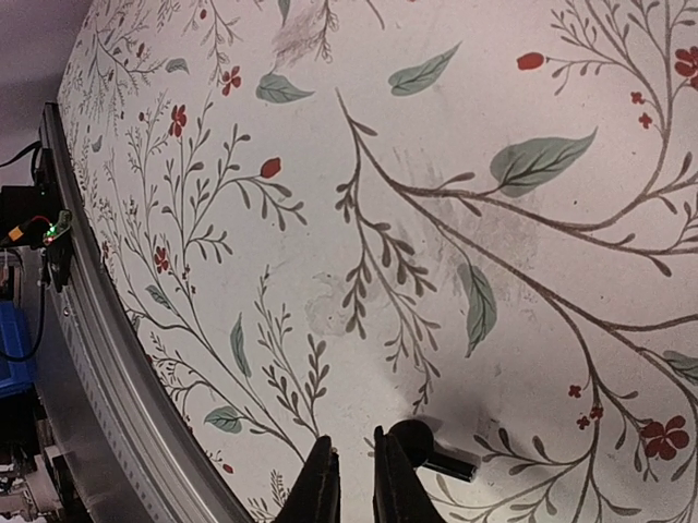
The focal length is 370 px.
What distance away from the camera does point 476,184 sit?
0.327 feet

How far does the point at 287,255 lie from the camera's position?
0.14 meters

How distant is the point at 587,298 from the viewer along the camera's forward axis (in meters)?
0.08

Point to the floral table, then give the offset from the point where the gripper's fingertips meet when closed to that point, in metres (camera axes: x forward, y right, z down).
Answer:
(360, 218), offset (0.027, 0.002, -0.066)

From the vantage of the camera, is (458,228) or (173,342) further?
(173,342)

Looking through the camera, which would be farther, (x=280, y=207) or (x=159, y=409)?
(x=159, y=409)

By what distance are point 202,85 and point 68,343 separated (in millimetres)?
333

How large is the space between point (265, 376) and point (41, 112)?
1.889 ft

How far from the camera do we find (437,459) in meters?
0.11

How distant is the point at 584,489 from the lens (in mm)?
83

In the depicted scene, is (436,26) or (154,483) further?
(154,483)

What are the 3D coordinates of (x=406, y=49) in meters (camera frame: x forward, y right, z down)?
(0.108, 0.018, -0.069)

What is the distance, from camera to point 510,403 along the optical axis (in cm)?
9.6

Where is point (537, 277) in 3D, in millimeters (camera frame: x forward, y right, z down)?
(92, 50, 5)

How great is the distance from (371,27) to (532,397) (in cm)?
13.0

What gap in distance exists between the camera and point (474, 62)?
96mm

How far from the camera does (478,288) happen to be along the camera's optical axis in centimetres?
10.1

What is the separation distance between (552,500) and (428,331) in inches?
2.78
